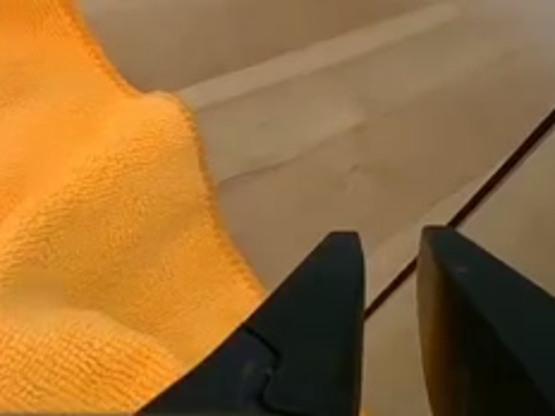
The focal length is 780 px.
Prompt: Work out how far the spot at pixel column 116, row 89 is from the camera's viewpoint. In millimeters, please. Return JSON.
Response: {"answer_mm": 290}

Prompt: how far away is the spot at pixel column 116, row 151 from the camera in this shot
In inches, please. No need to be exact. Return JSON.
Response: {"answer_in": 10}

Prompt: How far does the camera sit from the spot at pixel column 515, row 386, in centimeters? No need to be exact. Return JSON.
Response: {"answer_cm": 7}

